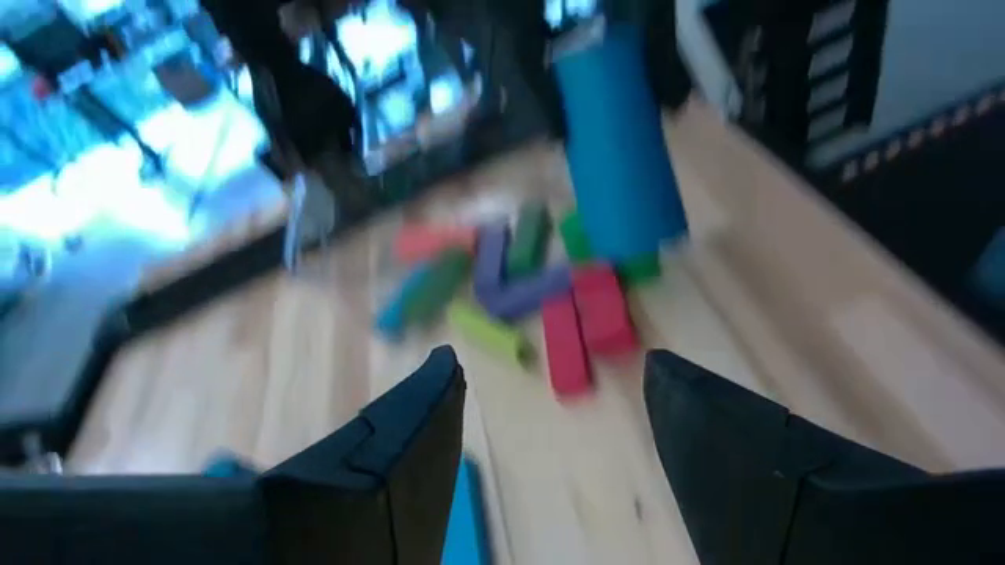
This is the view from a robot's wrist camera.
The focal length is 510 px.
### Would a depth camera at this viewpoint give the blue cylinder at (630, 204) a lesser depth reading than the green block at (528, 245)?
yes

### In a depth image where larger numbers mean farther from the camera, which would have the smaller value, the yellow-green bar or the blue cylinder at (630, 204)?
the blue cylinder

